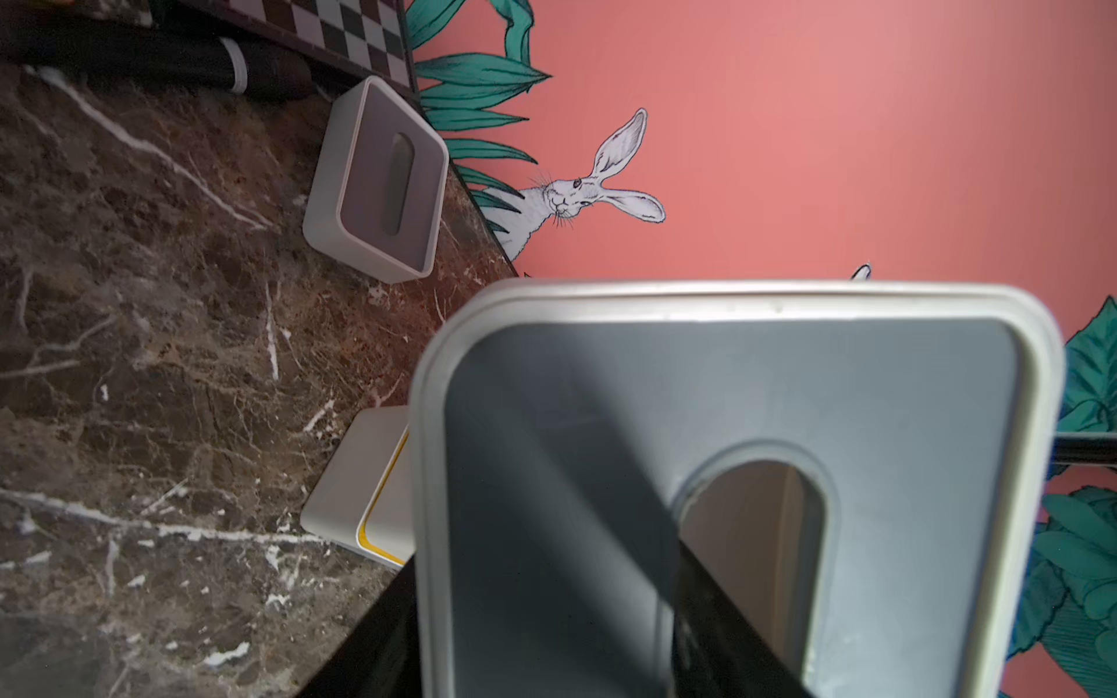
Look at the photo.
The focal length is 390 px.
the grey-lidded tissue box seen at [374, 205] real-world length = 191 millimetres
